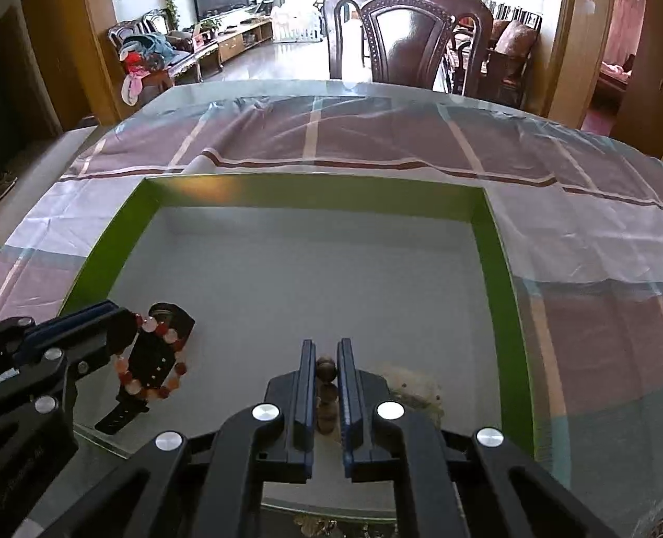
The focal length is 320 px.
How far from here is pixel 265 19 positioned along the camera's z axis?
352.5 centimetres

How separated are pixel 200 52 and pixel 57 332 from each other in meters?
3.48

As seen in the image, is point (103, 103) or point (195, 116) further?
point (103, 103)

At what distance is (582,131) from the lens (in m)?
0.45

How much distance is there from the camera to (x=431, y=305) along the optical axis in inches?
9.07

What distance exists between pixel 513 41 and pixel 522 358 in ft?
8.29

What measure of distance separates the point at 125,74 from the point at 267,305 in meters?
3.25

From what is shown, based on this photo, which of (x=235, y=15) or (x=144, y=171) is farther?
(x=235, y=15)

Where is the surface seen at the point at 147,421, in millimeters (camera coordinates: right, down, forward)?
(-126, 105, 177)

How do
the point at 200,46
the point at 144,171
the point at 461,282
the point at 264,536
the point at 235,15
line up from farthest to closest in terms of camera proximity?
the point at 235,15
the point at 200,46
the point at 144,171
the point at 461,282
the point at 264,536

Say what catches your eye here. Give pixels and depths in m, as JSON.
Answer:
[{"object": "dark carved wooden chair", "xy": [406, 43], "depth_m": 0.674}, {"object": "armchair", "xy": [126, 32], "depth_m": 1.881}, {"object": "worktop", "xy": [594, 324], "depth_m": 0.211}]

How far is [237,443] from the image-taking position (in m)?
0.07

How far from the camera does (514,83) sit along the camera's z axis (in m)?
1.79

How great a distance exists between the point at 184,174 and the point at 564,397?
34.0 centimetres

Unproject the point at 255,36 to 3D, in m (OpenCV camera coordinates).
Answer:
(-1.024, -3.179, 3.462)

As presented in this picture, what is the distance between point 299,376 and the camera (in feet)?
0.31

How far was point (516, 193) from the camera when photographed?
12.51 inches

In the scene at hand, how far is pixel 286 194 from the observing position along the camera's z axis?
235 millimetres
